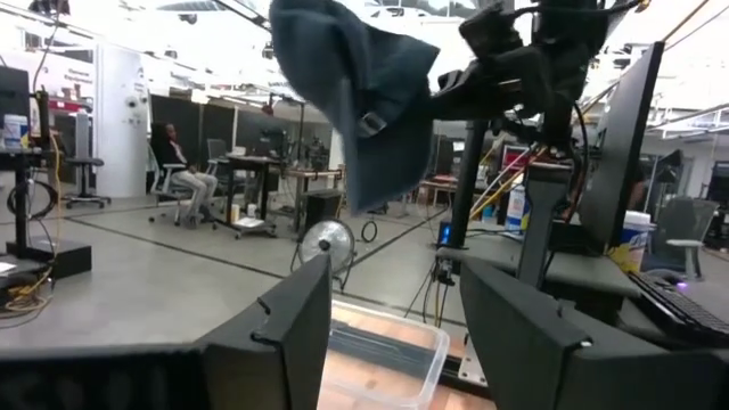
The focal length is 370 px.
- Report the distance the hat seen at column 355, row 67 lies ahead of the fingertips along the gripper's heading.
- Around 27.1 centimetres
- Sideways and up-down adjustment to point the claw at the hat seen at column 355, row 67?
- 2.2 centimetres left and 6.1 centimetres up
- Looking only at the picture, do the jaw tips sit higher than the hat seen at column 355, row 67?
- No
